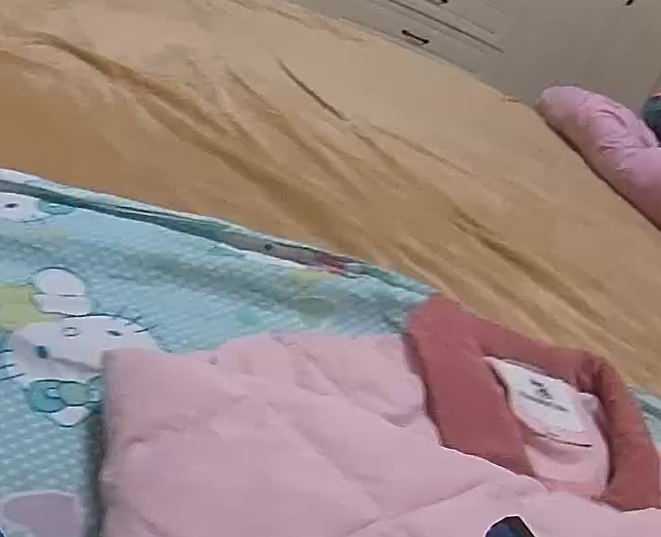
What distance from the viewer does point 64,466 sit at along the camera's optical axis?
23.2 cm

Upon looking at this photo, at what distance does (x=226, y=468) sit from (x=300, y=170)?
0.402 metres

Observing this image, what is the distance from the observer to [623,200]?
128.2 cm

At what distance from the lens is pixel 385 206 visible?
0.581 meters

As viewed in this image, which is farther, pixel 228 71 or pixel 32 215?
pixel 228 71

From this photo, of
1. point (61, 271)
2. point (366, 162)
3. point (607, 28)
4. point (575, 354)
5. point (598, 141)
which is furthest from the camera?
point (607, 28)

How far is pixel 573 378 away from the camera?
434mm

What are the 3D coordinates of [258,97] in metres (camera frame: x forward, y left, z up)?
(0.700, 0.083, 0.213)

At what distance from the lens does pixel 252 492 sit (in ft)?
0.638

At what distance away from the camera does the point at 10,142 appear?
16.37 inches

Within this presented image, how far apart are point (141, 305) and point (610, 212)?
104.2 centimetres

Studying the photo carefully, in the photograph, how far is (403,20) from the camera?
2306 mm

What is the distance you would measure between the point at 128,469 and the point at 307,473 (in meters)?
0.067

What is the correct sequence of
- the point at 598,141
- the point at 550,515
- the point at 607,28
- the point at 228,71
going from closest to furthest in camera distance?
the point at 550,515 < the point at 228,71 < the point at 598,141 < the point at 607,28

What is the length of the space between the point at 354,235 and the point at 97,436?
0.293 m

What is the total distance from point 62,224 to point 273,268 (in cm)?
14.7

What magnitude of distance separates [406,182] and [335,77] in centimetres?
36.9

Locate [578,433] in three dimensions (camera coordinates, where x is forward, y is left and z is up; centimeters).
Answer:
(38.3, -18.3, -11.0)

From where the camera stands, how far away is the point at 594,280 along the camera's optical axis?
711 mm

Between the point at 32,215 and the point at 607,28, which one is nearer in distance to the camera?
the point at 32,215

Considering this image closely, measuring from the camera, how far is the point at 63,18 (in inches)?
28.20

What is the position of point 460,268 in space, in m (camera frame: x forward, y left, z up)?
(0.545, -0.123, 0.002)

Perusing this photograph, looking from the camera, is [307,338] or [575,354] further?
[575,354]
